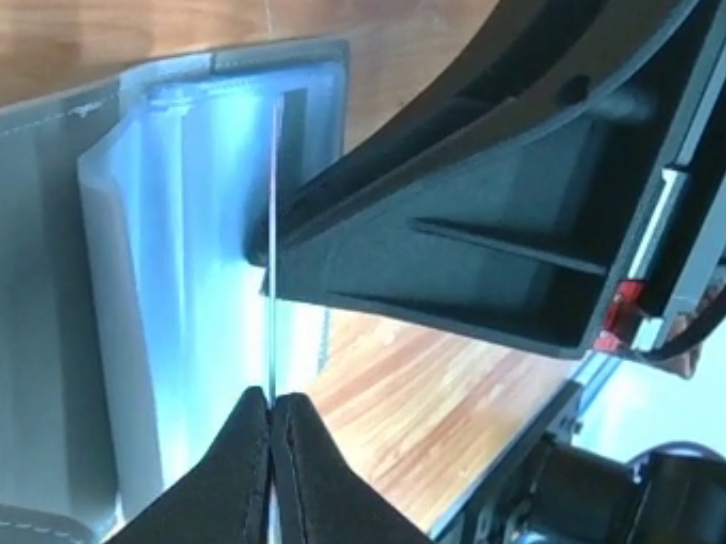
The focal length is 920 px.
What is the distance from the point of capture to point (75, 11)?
0.176 metres

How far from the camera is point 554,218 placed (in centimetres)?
23.1

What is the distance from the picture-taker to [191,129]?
0.200 meters

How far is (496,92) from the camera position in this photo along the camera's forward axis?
23.8cm

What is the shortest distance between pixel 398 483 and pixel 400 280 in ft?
0.692

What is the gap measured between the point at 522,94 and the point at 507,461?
15.22 inches

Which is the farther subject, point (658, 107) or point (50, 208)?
point (658, 107)

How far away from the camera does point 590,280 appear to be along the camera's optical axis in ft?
0.761

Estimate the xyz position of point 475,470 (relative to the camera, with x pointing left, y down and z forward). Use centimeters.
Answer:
(-6.1, 11.1, 52.3)

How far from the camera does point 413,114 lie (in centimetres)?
23.5

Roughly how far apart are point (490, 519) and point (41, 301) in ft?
1.357

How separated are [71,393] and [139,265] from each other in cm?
3.3

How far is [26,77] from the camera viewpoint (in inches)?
6.65

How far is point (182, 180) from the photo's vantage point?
0.202 m

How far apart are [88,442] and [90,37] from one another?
0.088 m

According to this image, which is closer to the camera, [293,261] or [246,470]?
[246,470]

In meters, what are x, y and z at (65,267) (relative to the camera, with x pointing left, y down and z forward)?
(0.060, -0.001, 0.181)

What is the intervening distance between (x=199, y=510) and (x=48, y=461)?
0.113 meters

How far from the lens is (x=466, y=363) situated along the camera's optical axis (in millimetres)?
453

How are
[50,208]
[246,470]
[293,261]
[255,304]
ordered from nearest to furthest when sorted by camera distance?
[246,470] < [50,208] < [293,261] < [255,304]

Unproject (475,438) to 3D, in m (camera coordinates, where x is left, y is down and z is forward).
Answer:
(-0.059, 0.090, 0.503)

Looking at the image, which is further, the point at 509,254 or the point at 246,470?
the point at 509,254

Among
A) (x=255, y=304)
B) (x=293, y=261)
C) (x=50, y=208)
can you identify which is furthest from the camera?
(x=255, y=304)
